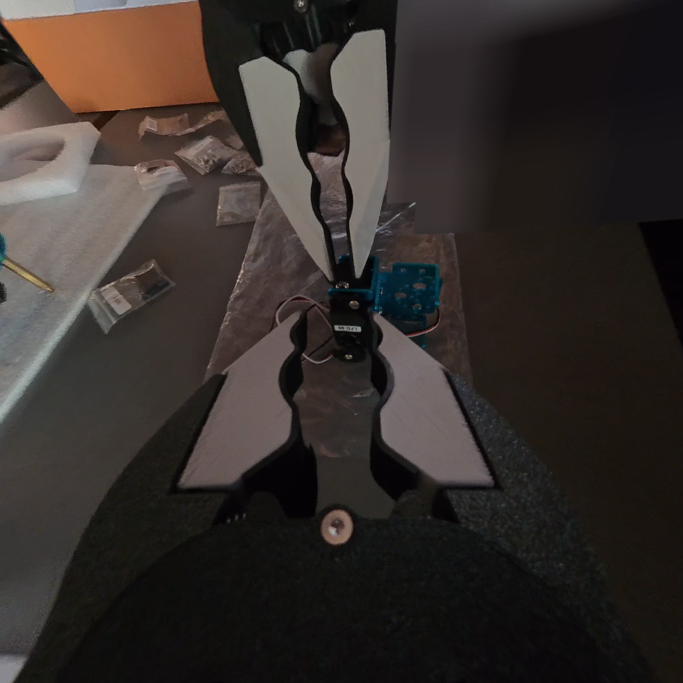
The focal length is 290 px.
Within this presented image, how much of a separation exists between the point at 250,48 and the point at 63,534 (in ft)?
0.852

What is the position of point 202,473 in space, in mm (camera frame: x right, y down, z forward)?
(-31, 29, 64)

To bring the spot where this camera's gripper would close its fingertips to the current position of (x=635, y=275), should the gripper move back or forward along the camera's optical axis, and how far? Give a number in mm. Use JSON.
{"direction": "forward", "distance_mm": 65}

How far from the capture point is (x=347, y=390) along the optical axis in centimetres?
18.7

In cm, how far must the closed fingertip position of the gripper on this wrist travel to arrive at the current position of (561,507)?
11.5

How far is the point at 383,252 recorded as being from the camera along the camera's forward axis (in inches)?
9.39

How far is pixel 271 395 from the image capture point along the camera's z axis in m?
0.085

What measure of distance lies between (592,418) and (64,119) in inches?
25.16

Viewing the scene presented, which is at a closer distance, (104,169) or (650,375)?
(650,375)

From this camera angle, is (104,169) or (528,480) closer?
(528,480)

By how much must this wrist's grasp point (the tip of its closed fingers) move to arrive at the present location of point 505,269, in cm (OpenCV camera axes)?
(12.9, -4.3, 7.4)

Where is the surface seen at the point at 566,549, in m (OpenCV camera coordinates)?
(0.041, 0.038, 0.052)

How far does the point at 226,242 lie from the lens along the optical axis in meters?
0.254

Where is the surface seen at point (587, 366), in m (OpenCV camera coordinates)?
(0.161, 0.016, 0.187)

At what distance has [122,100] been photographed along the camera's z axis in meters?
0.364

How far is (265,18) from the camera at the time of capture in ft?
0.394

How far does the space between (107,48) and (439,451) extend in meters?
0.519

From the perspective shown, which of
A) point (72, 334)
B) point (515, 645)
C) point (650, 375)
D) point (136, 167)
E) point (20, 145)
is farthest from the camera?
point (20, 145)

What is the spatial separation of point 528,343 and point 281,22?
219 mm

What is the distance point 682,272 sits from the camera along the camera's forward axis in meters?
0.198

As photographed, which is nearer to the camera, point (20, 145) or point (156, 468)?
point (156, 468)

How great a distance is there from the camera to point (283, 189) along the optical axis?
0.137 meters

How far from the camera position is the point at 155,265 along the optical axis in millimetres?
243

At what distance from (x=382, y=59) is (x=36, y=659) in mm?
194

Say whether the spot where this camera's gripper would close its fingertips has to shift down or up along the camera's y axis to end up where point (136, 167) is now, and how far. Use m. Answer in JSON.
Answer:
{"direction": "up", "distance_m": 0.167}

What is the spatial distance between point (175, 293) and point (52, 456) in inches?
5.12

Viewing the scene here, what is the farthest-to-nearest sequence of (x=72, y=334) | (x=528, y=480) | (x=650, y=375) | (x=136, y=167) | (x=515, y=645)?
(x=136, y=167) > (x=72, y=334) > (x=650, y=375) > (x=528, y=480) > (x=515, y=645)
